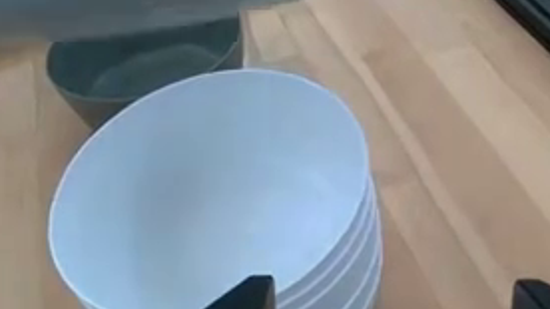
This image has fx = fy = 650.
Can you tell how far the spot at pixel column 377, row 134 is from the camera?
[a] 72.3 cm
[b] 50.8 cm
b
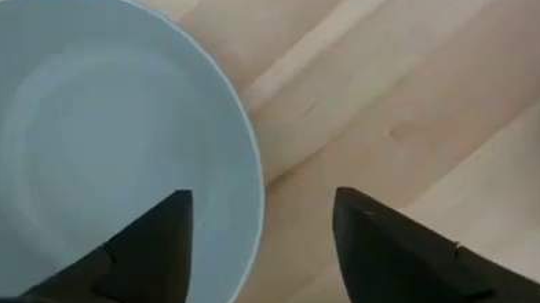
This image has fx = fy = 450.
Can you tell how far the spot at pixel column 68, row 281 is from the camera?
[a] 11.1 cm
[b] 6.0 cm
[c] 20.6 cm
b
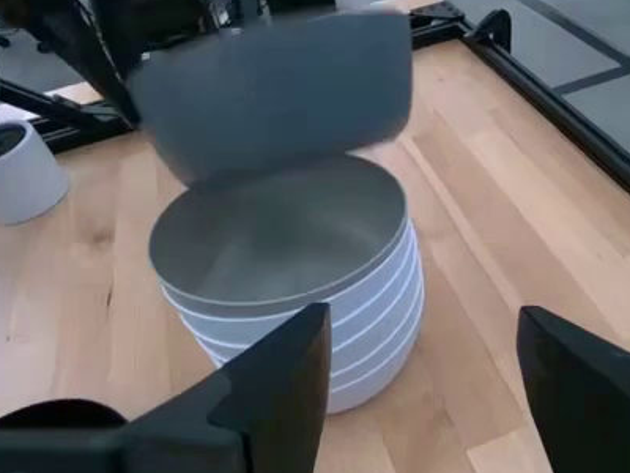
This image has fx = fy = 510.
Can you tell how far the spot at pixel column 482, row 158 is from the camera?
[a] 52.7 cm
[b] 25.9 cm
a
